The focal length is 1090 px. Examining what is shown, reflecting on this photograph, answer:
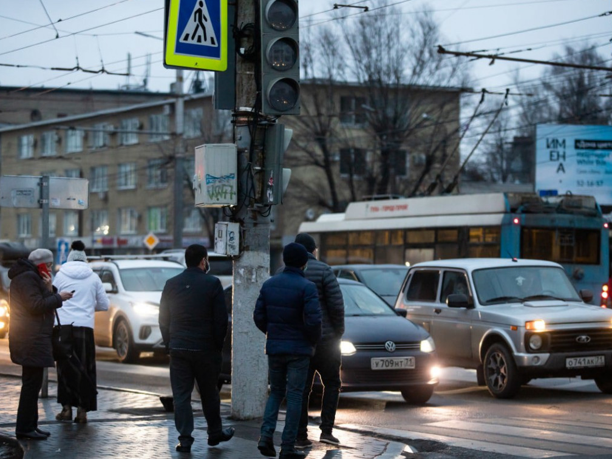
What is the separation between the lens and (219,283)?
8.68m

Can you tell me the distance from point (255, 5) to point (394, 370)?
14.8 ft

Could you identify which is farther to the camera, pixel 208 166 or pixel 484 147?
pixel 484 147

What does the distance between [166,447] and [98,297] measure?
2355mm

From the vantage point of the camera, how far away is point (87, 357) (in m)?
10.5

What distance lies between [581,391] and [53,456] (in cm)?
828

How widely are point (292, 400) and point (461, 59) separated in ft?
121

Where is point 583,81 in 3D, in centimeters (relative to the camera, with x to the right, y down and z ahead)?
(1742, -933, 6849)

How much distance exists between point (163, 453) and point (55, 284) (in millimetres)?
2759

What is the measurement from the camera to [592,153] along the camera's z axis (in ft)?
145

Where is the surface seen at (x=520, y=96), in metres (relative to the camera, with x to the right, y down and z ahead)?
(14.16, -8.78, 72.11)

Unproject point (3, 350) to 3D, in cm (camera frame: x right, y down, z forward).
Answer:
(-635, 253, 2282)

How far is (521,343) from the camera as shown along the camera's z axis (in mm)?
13164

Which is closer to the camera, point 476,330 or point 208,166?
point 208,166

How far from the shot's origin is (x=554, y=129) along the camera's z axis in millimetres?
46001

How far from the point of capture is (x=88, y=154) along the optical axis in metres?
67.8

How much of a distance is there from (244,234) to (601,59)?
61.6m

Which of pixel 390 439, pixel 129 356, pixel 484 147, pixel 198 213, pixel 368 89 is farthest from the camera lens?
pixel 484 147

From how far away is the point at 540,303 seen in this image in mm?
14017

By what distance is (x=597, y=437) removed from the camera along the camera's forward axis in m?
9.86

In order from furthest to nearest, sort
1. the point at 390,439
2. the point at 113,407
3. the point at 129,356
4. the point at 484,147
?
the point at 484,147 > the point at 129,356 > the point at 113,407 > the point at 390,439

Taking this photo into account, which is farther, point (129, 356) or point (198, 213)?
point (198, 213)

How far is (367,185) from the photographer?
47.1m
